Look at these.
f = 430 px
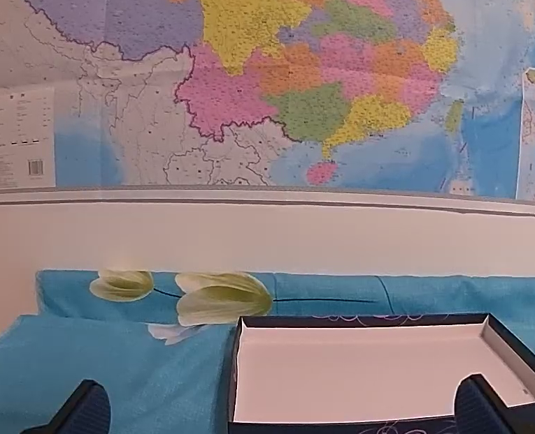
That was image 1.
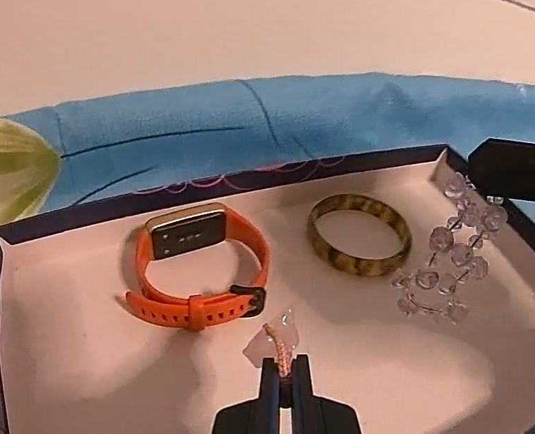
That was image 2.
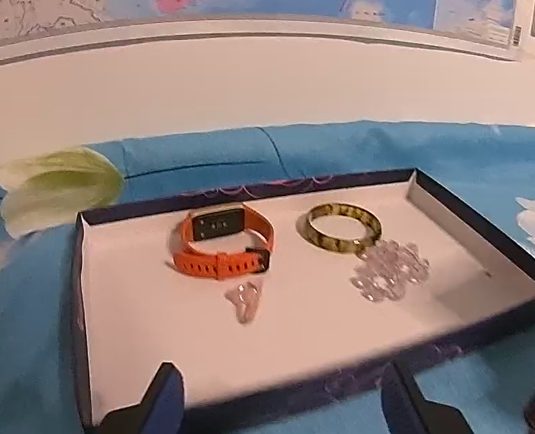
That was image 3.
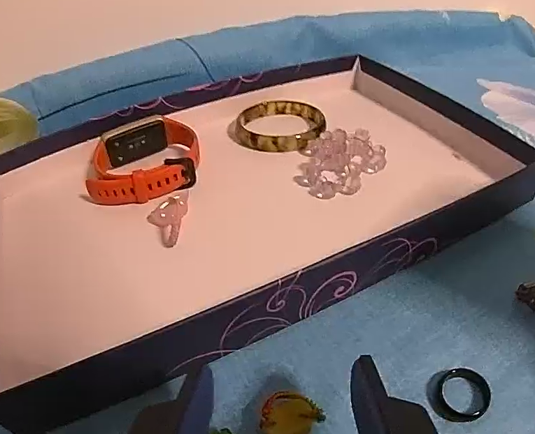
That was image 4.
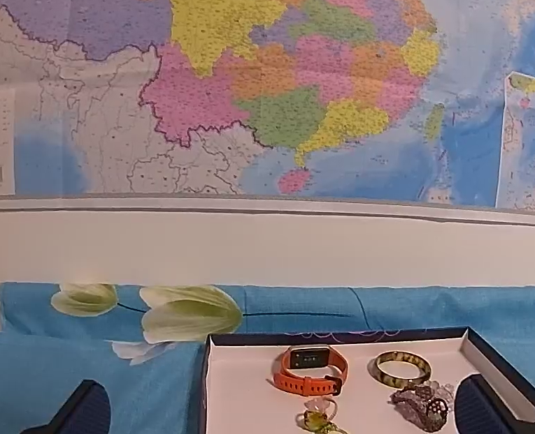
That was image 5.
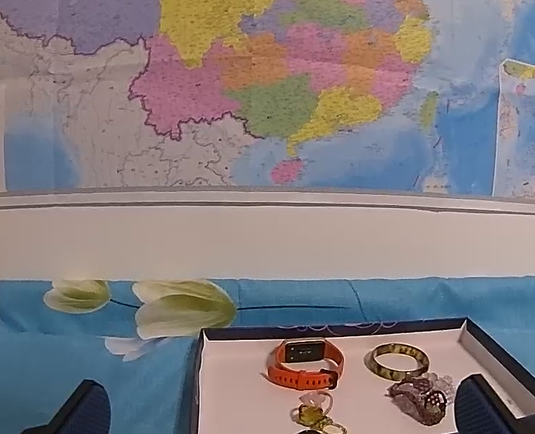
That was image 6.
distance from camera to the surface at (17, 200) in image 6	0.484 metres
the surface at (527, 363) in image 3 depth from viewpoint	0.219 metres
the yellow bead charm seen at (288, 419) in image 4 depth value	0.130 metres
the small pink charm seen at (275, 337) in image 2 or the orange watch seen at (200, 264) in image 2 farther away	the orange watch
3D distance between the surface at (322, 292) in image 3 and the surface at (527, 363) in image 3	0.142 metres
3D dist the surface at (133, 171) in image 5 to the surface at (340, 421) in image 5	0.357 metres
